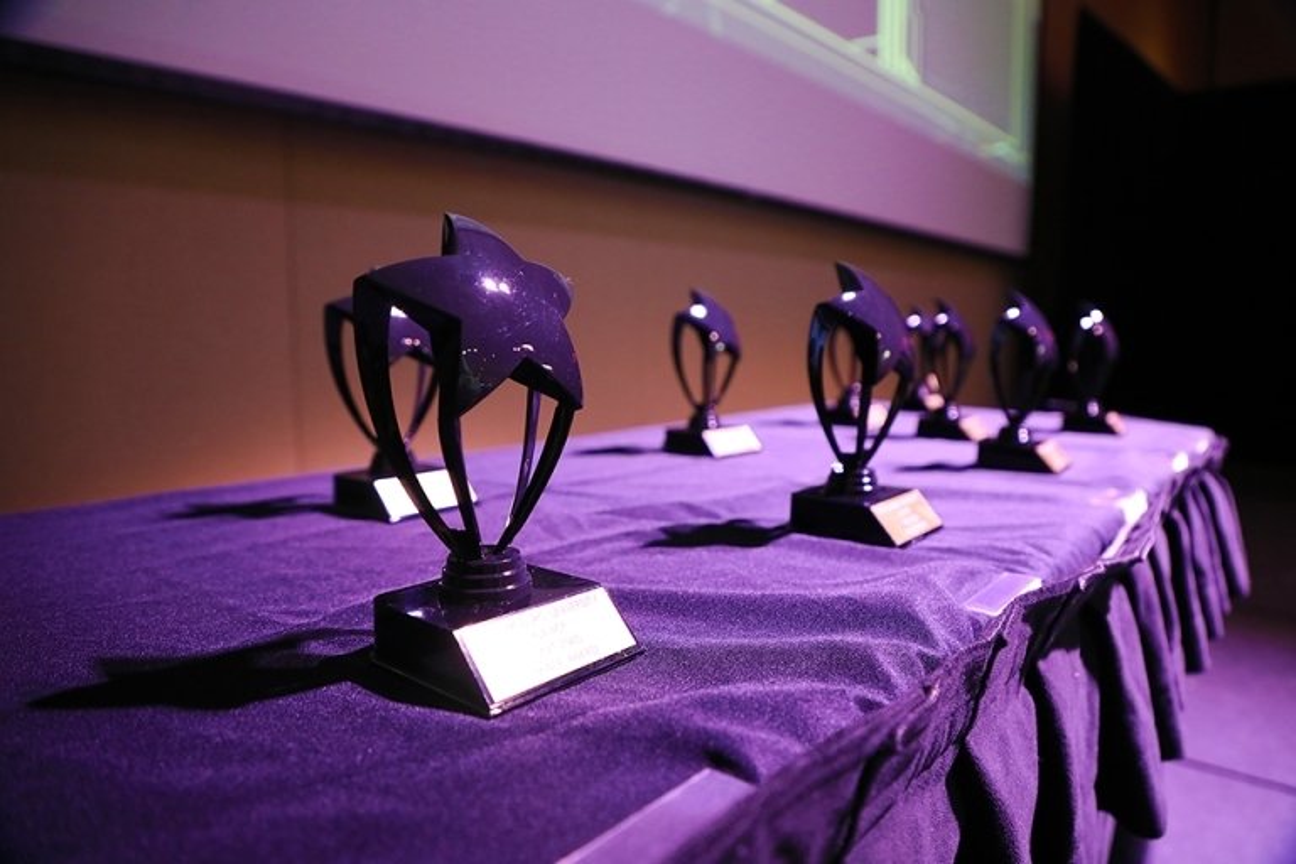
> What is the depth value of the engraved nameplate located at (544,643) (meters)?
Approximately 0.485 meters.
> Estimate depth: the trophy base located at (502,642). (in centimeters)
The depth is 47.0 centimeters.
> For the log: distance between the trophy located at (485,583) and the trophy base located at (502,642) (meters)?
That's roughly 0.035 meters.
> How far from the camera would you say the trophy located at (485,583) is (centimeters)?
It's 49.6 centimeters away.
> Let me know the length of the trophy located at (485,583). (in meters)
I'd guess 0.215 meters.
